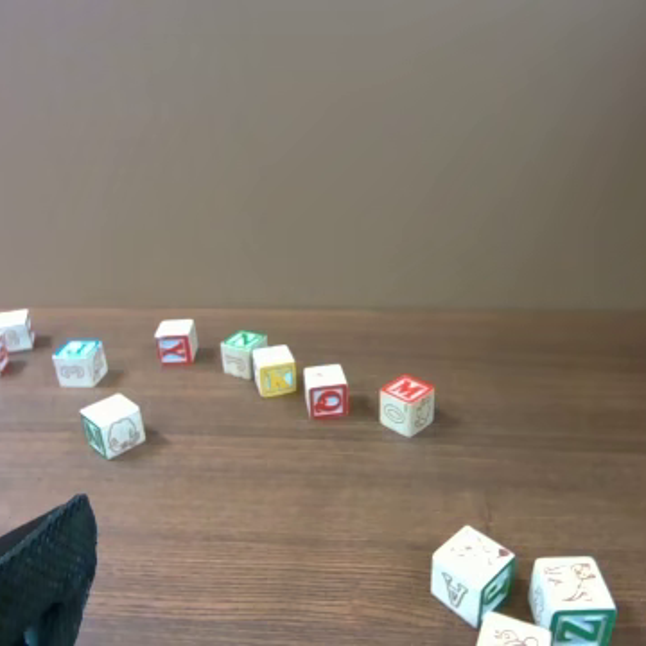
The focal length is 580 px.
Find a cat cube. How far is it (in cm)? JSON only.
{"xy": [472, 571], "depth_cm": 28.4}
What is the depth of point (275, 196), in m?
0.593
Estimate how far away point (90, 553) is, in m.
0.094
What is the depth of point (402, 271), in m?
0.626
